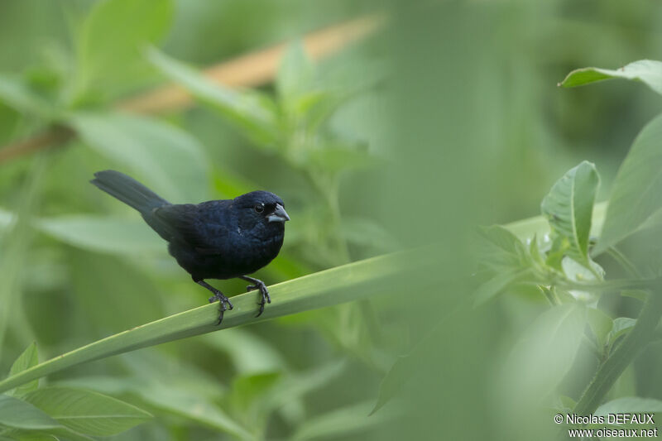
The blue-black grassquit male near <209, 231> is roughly 4.0 cm across.
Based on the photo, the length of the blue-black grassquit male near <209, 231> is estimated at 9.4 cm.
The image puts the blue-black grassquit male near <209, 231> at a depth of 50.4 cm.
